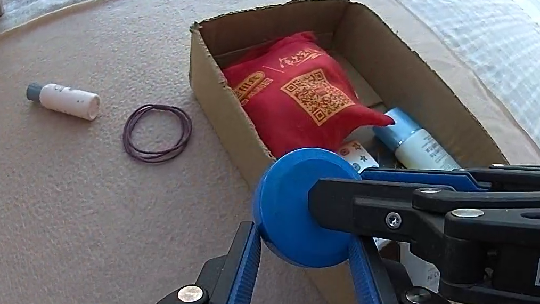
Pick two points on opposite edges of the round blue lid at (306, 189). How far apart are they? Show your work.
True size ≈ 4.7 cm
Edges: (297, 264), (312, 147)
Size in pixels = √((312 - 297)² + (264 - 147)²) = 118 px
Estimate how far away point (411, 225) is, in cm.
8.3
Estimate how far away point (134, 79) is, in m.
0.25
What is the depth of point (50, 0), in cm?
27.2
